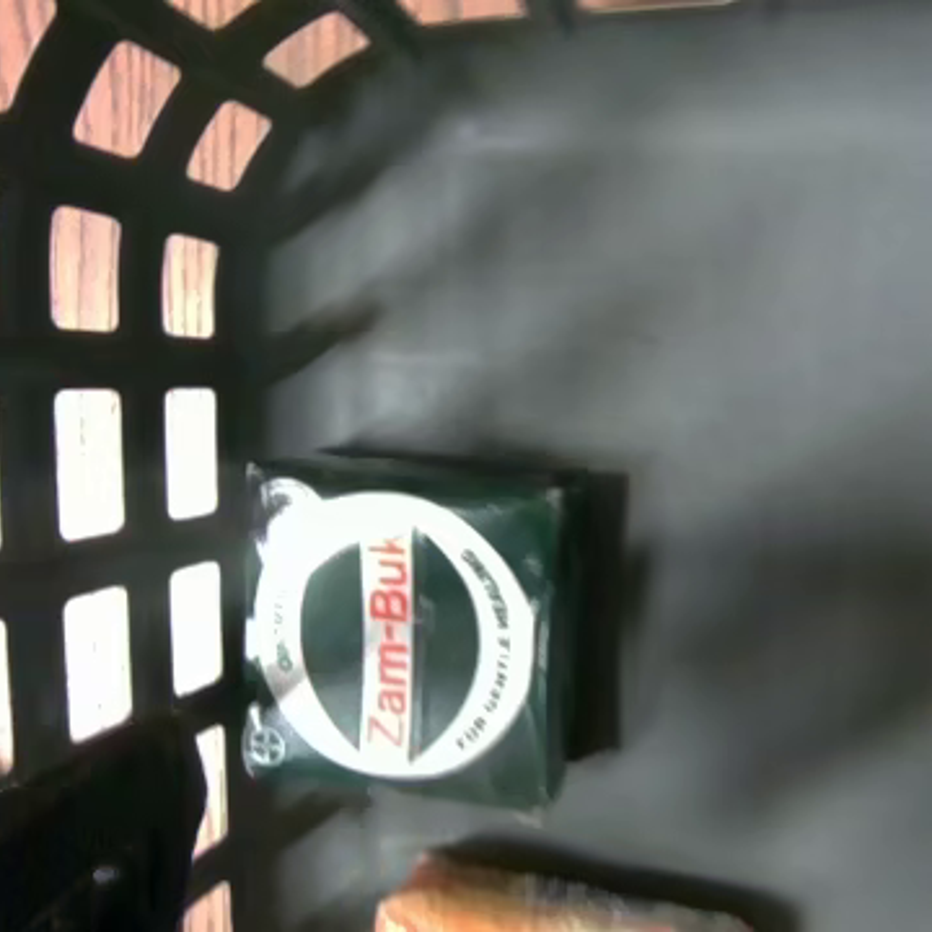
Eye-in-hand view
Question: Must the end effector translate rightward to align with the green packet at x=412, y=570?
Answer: no

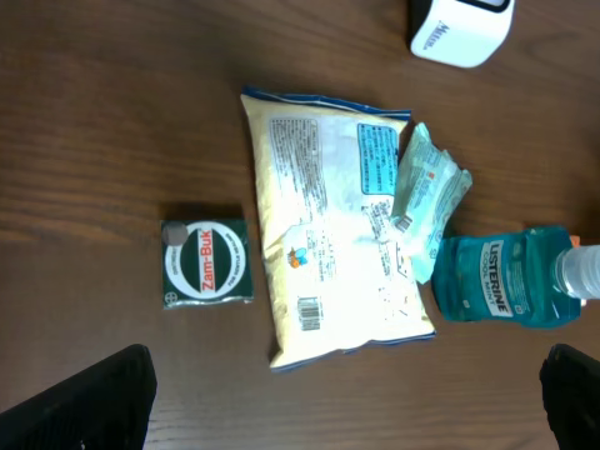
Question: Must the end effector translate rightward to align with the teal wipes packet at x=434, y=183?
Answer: yes

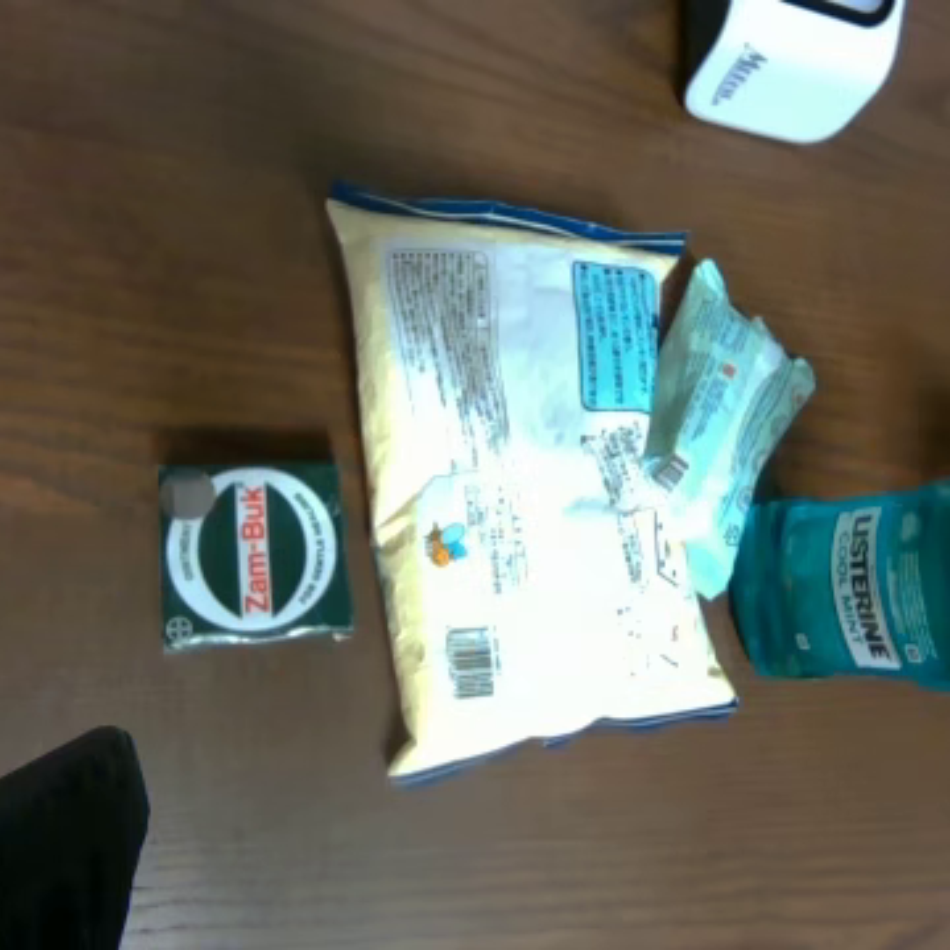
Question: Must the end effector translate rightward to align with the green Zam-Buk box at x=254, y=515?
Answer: no

